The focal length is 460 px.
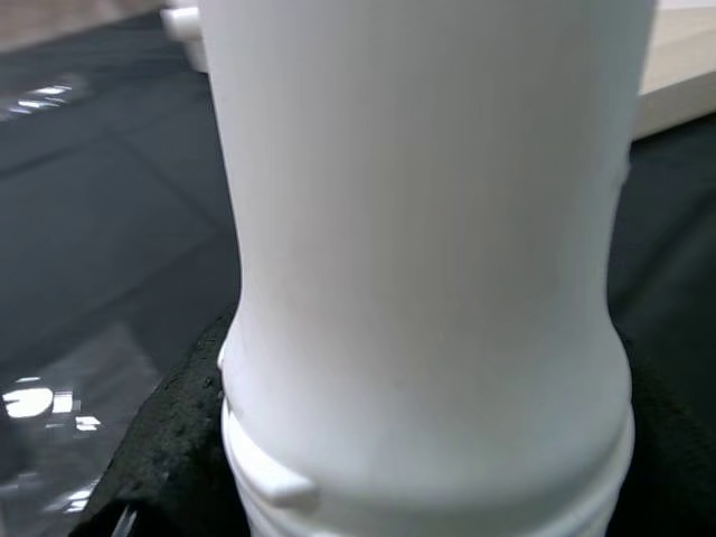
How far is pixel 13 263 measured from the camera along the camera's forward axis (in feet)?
0.901

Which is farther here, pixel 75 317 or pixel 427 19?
pixel 75 317

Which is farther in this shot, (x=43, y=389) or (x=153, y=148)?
(x=153, y=148)

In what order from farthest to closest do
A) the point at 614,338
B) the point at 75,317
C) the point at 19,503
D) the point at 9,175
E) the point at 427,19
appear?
the point at 9,175, the point at 75,317, the point at 19,503, the point at 614,338, the point at 427,19

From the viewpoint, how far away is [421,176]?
51mm

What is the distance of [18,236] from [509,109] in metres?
0.343

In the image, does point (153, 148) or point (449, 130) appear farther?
point (153, 148)

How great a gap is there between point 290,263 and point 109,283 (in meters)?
0.232

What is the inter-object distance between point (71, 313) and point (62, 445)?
0.079 m

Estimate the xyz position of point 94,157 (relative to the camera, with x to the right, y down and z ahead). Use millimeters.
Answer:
(-210, -87, 357)

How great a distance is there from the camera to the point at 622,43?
0.160 ft

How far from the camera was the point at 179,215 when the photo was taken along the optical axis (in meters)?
0.288

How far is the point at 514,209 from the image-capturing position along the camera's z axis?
0.053 metres

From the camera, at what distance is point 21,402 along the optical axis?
20.4 cm

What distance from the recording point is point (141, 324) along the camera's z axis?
227 millimetres

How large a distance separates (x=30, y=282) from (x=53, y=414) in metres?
0.102

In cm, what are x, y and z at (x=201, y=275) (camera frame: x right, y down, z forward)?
(-8.6, 0.5, 24.7)

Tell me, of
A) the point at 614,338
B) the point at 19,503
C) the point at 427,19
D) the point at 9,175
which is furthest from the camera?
the point at 9,175

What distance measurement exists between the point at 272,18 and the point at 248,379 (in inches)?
1.77

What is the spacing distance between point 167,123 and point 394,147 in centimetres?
38.5

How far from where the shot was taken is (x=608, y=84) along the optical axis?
0.164 feet

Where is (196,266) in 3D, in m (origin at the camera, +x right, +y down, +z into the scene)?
(-0.091, 0.000, 0.252)

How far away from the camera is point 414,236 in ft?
0.177
